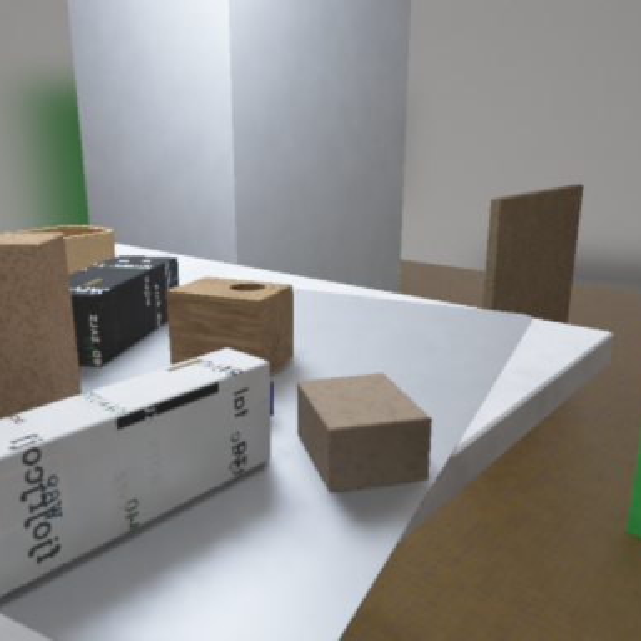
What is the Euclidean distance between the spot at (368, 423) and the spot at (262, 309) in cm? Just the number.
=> 15
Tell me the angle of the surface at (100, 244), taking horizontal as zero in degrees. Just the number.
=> 90
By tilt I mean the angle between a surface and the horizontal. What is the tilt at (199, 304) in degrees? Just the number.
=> 89
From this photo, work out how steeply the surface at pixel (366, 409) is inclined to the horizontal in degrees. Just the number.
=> 0
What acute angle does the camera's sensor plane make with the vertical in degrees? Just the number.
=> 16
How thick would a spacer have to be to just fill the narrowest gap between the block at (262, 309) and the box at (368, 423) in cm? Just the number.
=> 9
